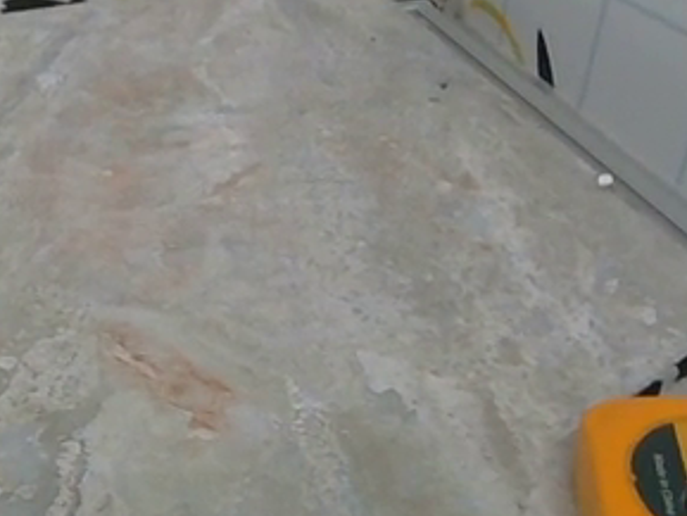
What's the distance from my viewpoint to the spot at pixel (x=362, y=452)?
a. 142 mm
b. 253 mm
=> b
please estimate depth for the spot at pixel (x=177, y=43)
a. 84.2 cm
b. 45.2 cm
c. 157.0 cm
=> b
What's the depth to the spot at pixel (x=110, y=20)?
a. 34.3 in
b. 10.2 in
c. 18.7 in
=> c
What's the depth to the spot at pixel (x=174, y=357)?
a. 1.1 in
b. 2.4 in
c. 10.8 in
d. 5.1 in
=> c
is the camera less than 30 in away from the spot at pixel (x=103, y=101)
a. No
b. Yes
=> b
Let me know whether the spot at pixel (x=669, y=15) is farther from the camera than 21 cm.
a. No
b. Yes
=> b
